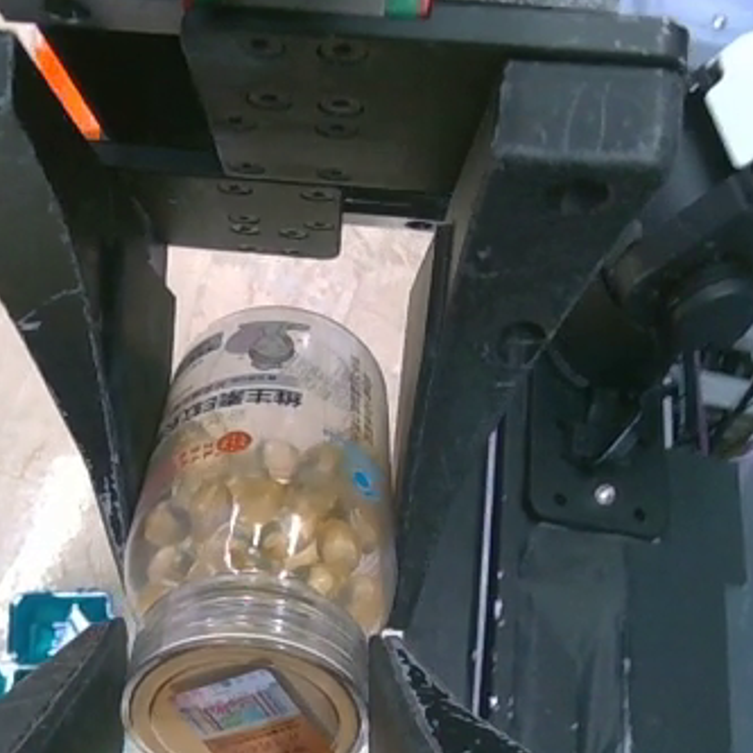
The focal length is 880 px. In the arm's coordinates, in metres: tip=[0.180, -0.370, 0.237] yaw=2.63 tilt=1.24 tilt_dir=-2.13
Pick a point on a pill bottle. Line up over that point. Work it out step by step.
Pill bottle: at (263, 541)
Going straight down, the gripper lands at: (246, 647)
Gap right in the image ≈ 0.001 m
Gap up in the image ≈ 0.016 m
Image right, in the arm's axes = (cos(yaw), sin(yaw)) = (cos(2.63), sin(2.63)) = (-0.872, 0.490)
Image up, in the arm's axes = (-sin(yaw), cos(yaw)) = (-0.490, -0.872)
Move = gap right × image right + gap up × image up = 0.001 × (-0.872, 0.490) + 0.016 × (-0.490, -0.872) = (-0.009, -0.013) m
Target = tip + move = (0.180, -0.370) + (-0.009, -0.013) = (0.171, -0.383) m
Distance to move = √((-0.009)² + (-0.013)²) = 0.016 m
Already lined up (within 0.02 m)? 0.016 < 0.02, so yes
